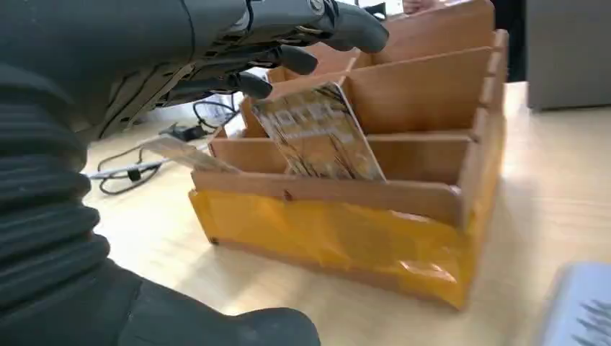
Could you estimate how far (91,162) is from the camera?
0.773m

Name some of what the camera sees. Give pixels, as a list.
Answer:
- gold patterned card (317, 134)

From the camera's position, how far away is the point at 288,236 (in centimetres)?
21.3

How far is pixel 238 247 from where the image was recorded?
260 millimetres

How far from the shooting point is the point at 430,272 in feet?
0.525

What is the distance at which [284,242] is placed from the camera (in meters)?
0.219

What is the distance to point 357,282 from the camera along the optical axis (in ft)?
0.645

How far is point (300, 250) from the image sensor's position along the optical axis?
8.39 inches
